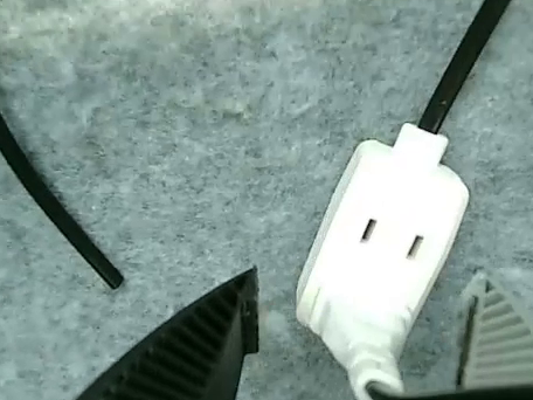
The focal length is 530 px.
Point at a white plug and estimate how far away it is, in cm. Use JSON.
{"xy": [397, 205], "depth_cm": 12.5}
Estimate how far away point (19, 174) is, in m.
0.138
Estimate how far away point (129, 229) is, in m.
0.150
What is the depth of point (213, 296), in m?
0.121
